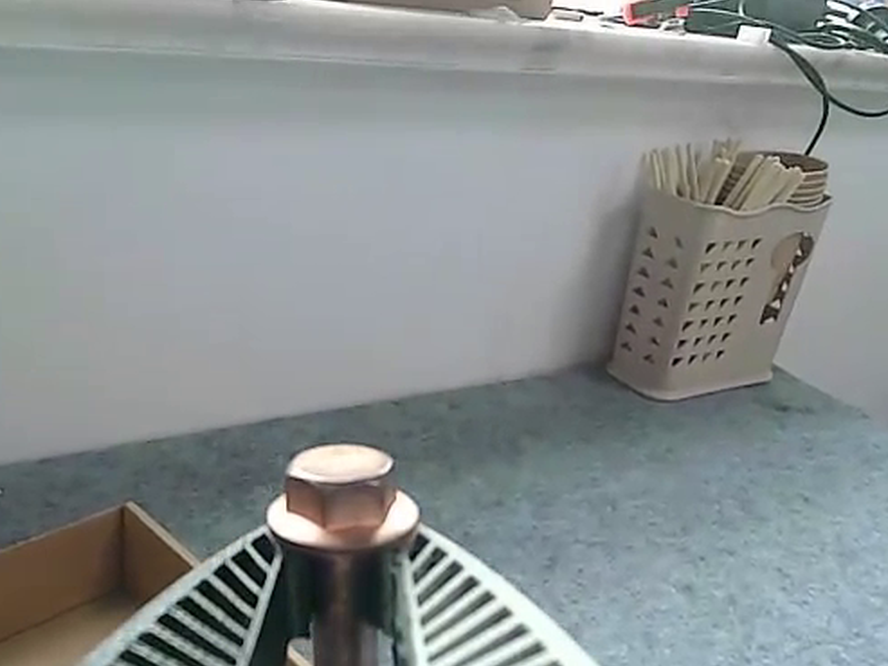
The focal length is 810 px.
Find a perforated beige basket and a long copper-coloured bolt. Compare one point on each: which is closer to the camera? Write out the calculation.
Perforated beige basket: at (717, 270), depth ≈ 64.3 cm
Long copper-coloured bolt: at (341, 513), depth ≈ 11.7 cm
Comparison: 11.7 < 64.3
Answer: long copper-coloured bolt
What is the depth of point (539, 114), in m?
0.566
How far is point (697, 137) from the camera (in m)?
0.653
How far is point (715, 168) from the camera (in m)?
0.652
